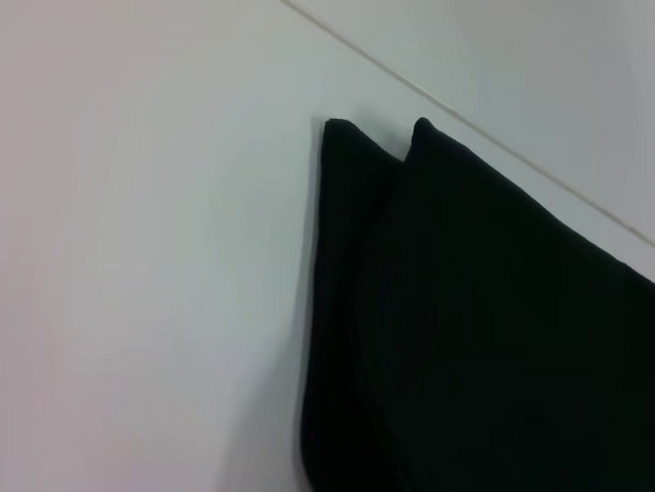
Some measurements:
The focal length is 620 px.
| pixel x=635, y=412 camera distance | 313 mm |
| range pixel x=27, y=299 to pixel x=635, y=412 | 284 mm |
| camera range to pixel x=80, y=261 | 178 mm |
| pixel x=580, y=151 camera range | 434 mm |
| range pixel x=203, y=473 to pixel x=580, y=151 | 359 mm |
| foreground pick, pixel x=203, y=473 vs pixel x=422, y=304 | pixel x=203, y=473 |
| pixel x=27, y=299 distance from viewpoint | 165 mm |
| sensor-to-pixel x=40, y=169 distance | 182 mm |
